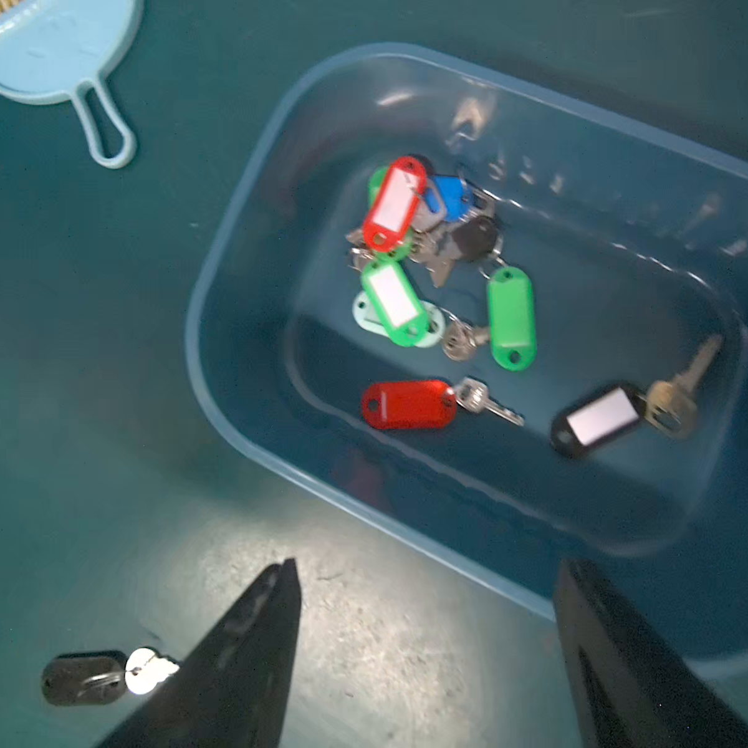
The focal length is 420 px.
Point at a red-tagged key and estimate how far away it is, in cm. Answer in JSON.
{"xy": [399, 403], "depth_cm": 21.5}
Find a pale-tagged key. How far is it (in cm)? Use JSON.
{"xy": [669, 396], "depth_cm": 20.6}
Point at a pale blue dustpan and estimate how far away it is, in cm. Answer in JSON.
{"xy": [45, 53], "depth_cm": 25.8}
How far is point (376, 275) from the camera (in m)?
0.218
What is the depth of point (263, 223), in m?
0.183
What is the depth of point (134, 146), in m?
0.250
